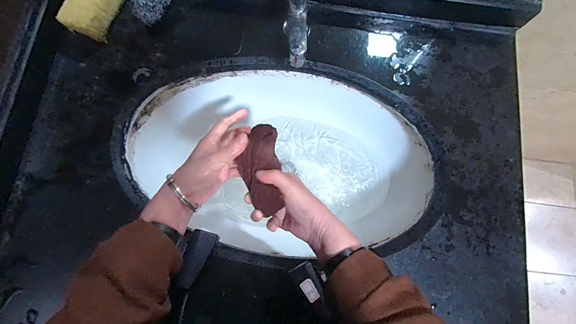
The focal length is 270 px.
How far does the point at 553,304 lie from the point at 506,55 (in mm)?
966

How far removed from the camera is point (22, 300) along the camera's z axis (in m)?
0.411

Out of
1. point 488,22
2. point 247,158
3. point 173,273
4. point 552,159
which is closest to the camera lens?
point 173,273

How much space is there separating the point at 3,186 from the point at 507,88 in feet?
2.604

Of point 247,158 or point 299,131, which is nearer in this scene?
point 247,158

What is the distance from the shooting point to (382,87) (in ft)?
1.493

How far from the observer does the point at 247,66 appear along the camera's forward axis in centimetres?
46.6

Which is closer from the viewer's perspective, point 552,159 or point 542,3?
point 542,3

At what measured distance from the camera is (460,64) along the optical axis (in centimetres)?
46.1

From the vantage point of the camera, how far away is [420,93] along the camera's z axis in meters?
0.452

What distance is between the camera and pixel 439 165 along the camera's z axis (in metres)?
0.436

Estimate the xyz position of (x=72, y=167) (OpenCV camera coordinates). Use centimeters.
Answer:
(-35.7, 0.8, 45.1)

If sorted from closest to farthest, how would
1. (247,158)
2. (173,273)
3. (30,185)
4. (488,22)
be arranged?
(173,273) → (247,158) → (30,185) → (488,22)

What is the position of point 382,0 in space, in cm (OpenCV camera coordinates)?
(15.5, -26.5, 44.6)

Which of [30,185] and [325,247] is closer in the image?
[325,247]

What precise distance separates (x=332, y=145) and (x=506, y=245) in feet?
1.079

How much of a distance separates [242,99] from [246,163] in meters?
0.218

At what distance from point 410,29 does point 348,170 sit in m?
0.278

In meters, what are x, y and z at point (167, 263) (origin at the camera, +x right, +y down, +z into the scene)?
(-0.140, 0.118, 0.316)

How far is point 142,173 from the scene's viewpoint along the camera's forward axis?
1.672ft

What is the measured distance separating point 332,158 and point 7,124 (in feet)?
1.750

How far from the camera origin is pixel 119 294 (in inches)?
10.96

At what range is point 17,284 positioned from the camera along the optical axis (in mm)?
406
